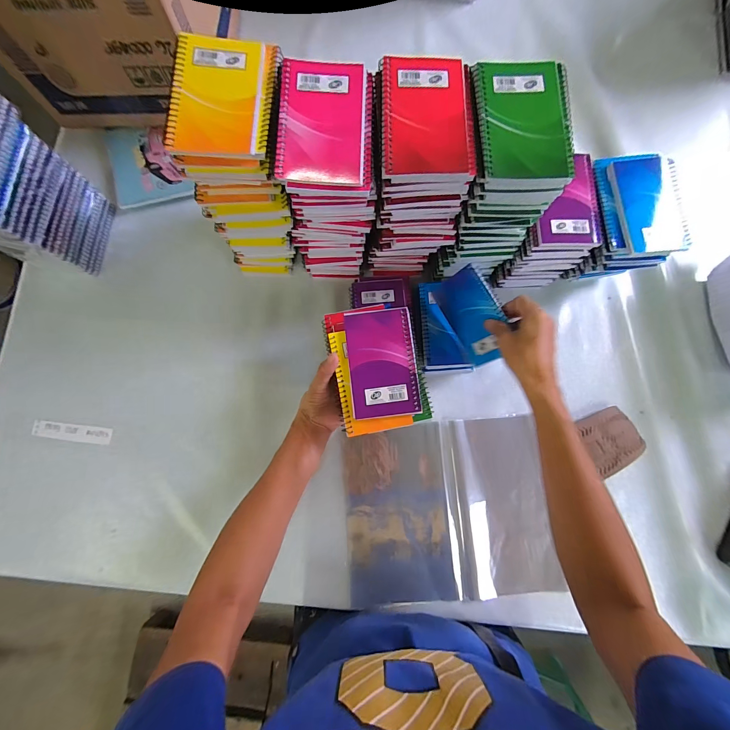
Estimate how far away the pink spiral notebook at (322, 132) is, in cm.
31.4
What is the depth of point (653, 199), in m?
0.41
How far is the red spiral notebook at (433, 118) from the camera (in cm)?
31.8
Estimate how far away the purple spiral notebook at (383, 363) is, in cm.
39.5
